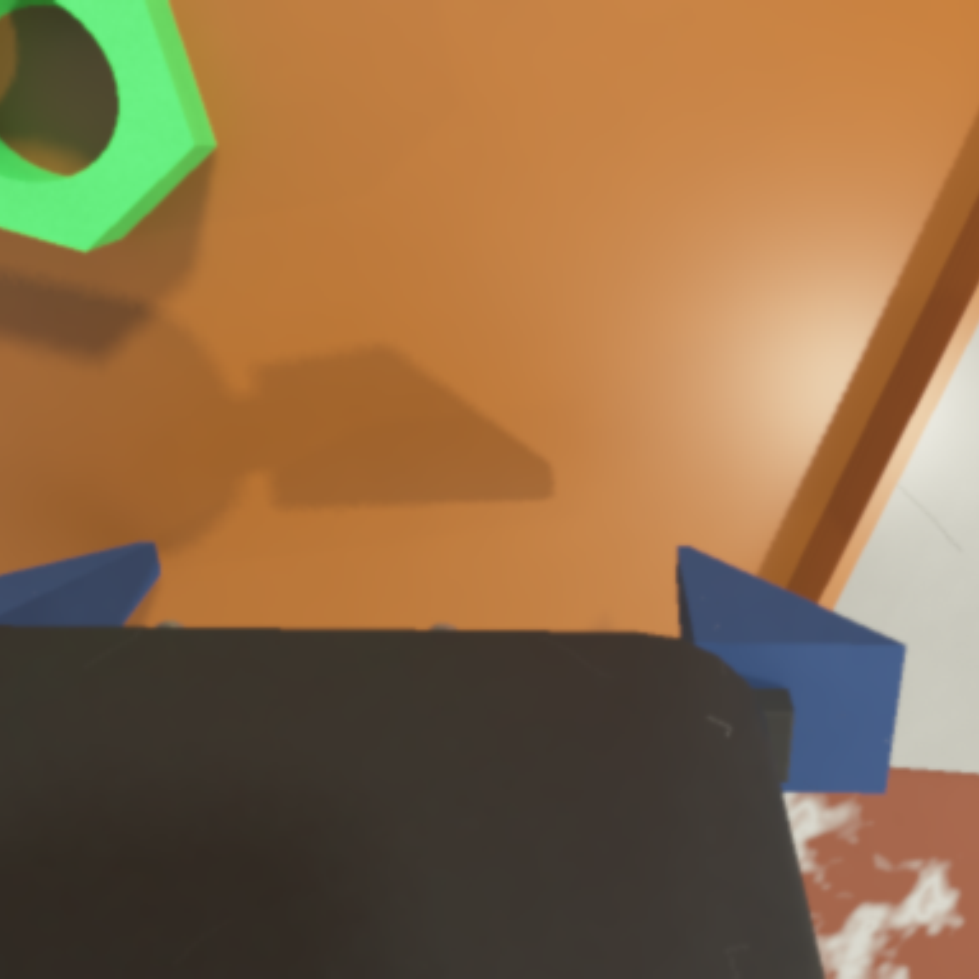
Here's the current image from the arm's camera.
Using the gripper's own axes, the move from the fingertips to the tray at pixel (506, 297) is 0.016m to the right, 0.045m up and 0.020m forward.
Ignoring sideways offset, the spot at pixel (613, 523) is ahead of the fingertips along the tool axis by 0.025m.
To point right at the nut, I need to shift 0.030m to the left and 0.072m up.
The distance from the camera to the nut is 0.124m.
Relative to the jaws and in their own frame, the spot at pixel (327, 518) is 0.019m to the left, 0.004m up and 0.010m forward.
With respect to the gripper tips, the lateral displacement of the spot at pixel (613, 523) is 0.036m to the right.
